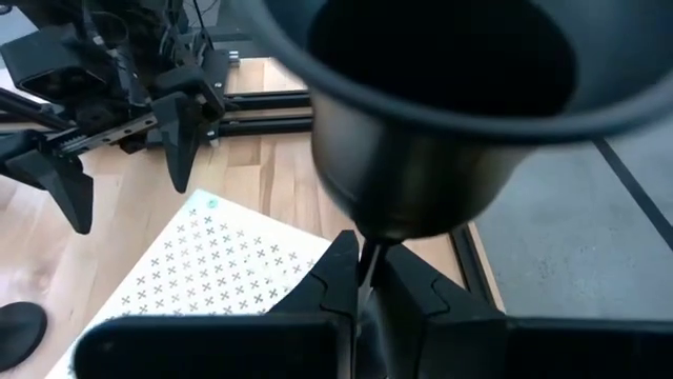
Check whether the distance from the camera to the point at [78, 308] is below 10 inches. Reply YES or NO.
NO
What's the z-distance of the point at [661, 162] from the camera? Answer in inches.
Maybe 63.0 inches.
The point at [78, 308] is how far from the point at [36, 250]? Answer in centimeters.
The distance is about 10.5 centimeters.
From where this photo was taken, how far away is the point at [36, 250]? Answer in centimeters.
Depth: 40.9 centimeters.
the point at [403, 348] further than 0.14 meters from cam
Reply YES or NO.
NO
